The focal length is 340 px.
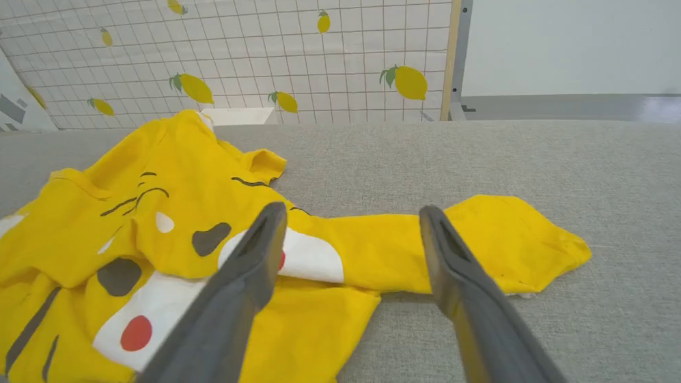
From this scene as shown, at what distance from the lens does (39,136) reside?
1.516 ft

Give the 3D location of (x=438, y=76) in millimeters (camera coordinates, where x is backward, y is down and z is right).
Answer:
(-807, -279, 238)

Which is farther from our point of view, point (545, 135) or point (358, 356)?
point (545, 135)

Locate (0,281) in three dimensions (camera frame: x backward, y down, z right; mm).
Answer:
(-223, 62, -234)

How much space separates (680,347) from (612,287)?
0.041 m

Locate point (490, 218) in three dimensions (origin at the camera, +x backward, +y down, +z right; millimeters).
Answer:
(-224, 18, 99)

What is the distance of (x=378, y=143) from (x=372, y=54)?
52.5cm

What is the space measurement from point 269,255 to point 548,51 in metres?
1.091

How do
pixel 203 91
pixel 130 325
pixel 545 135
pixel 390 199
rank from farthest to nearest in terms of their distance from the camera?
1. pixel 203 91
2. pixel 545 135
3. pixel 390 199
4. pixel 130 325

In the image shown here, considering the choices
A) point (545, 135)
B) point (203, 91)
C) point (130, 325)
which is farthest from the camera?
point (203, 91)

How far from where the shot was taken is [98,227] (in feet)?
0.829

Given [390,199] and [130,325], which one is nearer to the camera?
[130,325]

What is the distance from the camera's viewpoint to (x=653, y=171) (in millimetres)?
281

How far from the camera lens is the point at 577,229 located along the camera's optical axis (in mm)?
234

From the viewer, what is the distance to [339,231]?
217 millimetres

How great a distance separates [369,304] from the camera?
0.181m

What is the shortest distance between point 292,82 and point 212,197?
27.13 inches

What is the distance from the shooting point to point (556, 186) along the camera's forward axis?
0.272 meters

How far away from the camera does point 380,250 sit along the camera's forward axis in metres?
0.198

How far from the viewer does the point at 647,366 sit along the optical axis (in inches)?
6.52

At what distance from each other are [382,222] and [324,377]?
9.7 cm

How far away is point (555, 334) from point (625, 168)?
0.193 metres

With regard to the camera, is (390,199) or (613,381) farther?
(390,199)
